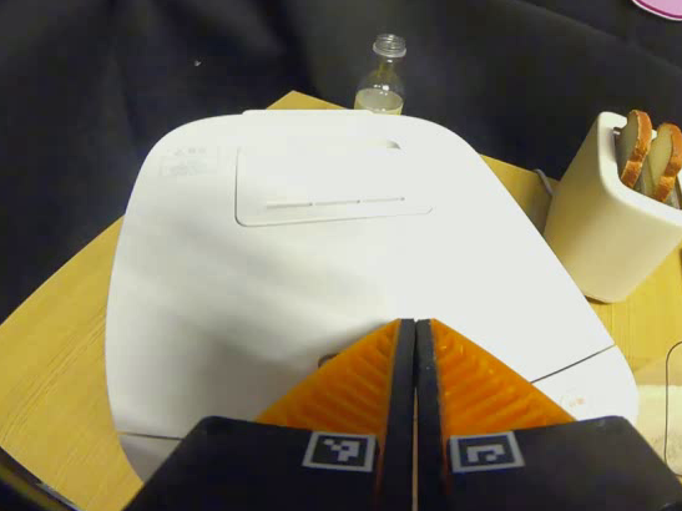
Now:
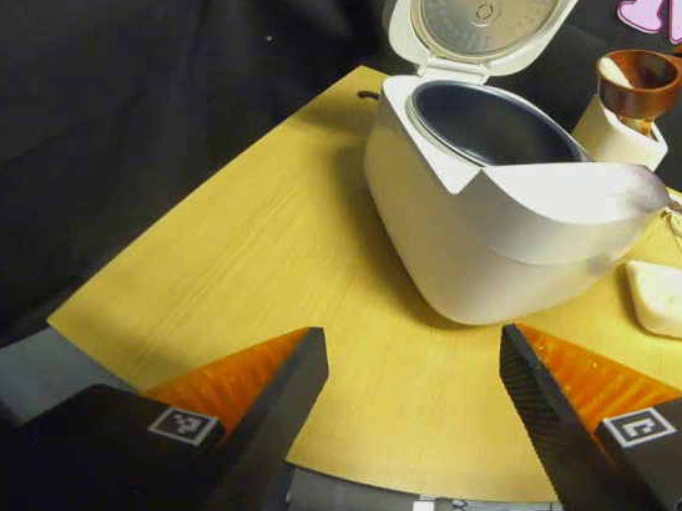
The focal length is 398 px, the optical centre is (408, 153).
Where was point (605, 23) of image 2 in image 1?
[612, 9]
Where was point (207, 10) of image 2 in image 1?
[115, 45]
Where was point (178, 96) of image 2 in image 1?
[111, 138]
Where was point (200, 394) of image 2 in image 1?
on the gripper
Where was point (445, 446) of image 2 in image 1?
out of view
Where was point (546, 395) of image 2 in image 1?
on the gripper
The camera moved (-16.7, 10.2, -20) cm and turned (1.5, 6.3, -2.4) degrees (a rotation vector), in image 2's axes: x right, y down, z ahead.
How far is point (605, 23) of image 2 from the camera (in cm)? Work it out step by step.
In image 1: (612, 9)
Lens distortion: too large to triangulate
Depth by eye ≈ 74.1 cm
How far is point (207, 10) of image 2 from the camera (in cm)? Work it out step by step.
In image 1: (115, 45)
Lens distortion: too large to triangulate
Depth by eye ≈ 75.2 cm
